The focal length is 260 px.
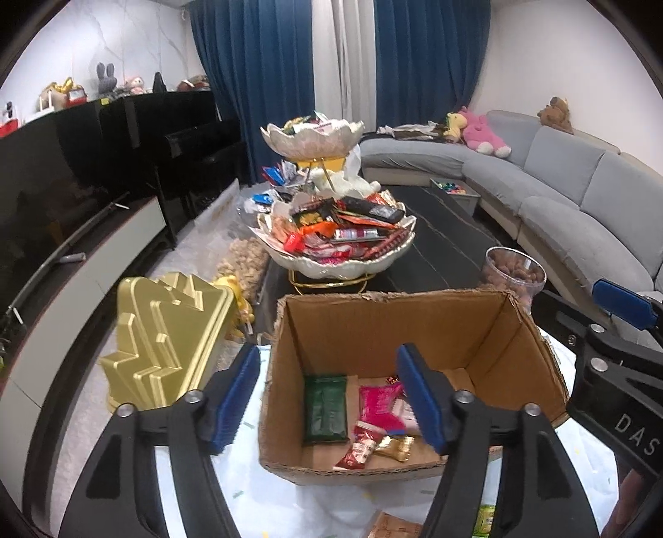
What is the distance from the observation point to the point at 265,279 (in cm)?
49.6

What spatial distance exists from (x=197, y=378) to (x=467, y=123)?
8.552 ft

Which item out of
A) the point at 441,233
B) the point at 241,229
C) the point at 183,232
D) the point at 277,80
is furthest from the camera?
the point at 277,80

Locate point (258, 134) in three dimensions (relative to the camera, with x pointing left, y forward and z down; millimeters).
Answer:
(666, 2082, -1407)

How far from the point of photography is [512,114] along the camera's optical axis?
1.522 m

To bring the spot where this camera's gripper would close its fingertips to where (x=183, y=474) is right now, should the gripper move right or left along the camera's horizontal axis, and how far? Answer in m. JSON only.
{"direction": "left", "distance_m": 0.036}

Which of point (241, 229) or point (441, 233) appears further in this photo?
point (441, 233)

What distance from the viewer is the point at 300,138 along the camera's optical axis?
361 mm

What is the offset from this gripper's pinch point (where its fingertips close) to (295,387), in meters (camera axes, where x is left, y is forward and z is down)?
(0.032, 0.107, 0.072)

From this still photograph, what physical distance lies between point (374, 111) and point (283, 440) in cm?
258.6

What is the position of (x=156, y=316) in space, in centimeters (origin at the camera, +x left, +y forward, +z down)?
(16.5, 20.3, 3.4)

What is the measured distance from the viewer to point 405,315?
0.231 metres

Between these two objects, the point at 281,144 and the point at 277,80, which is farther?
the point at 277,80

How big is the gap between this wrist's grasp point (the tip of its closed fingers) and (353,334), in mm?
122

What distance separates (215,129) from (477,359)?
213.9 cm

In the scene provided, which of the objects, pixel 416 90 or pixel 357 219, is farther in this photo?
pixel 416 90

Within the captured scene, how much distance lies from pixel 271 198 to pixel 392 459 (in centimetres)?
60.2

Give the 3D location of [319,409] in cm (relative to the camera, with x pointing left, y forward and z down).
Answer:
(1.0, 26.4, 14.7)

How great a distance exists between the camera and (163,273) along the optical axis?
1248mm

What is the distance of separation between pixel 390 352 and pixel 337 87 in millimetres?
2392

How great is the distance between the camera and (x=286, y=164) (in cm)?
77.6

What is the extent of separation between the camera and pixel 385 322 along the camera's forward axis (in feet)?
0.780

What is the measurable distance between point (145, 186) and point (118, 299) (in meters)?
1.534

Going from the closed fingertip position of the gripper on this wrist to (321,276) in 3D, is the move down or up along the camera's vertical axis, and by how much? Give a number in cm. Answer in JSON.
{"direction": "up", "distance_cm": 4.2}

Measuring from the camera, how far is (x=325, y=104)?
1.917 meters

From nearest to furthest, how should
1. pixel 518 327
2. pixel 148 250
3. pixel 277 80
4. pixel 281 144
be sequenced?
pixel 518 327 → pixel 281 144 → pixel 148 250 → pixel 277 80

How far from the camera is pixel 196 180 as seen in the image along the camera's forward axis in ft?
5.267
